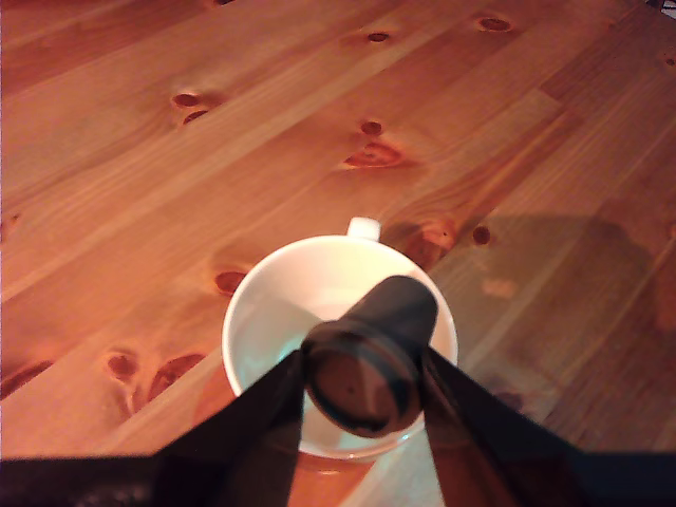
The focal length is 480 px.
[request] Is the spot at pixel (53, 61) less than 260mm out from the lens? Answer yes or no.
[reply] No.
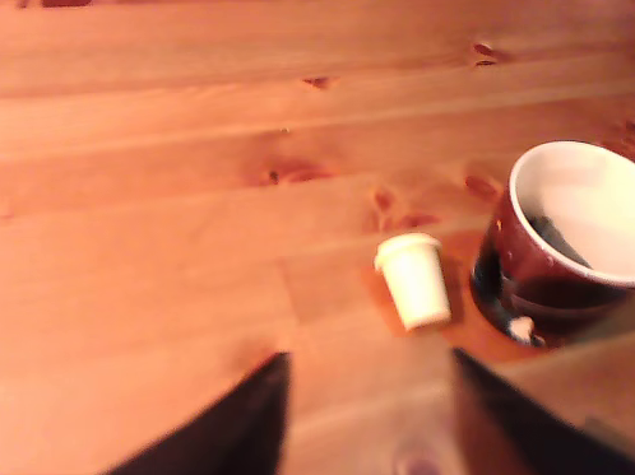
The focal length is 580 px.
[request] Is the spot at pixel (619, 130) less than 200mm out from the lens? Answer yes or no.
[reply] No.
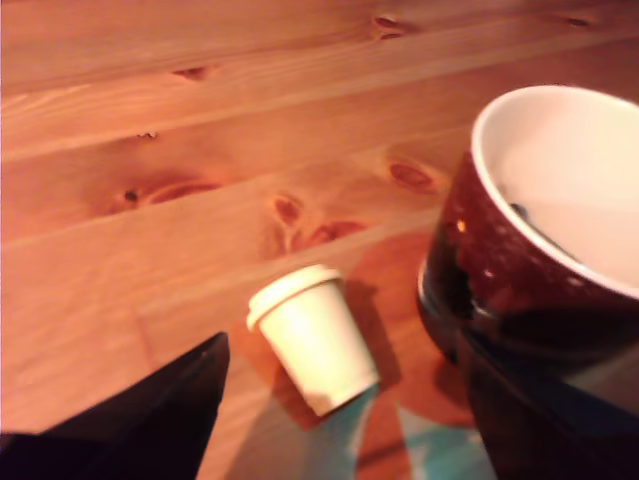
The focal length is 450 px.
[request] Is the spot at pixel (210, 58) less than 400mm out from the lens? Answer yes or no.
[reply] Yes.
